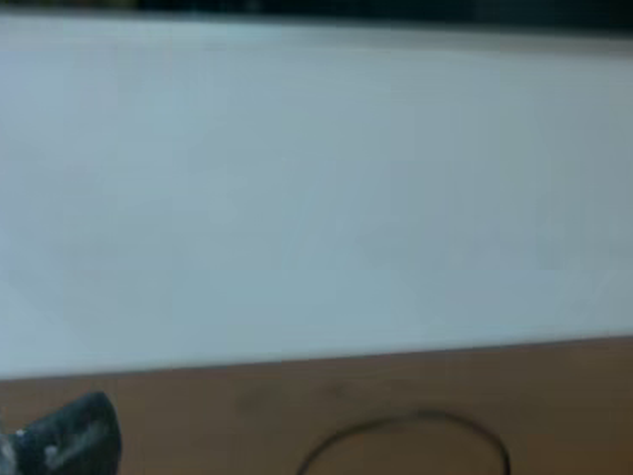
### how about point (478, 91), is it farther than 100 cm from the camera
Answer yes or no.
No

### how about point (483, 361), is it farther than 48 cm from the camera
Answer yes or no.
Yes

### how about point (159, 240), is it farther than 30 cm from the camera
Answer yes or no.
Yes

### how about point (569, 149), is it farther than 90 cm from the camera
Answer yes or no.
No

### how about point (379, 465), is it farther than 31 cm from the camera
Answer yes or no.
Yes

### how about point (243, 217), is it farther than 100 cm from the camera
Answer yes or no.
No

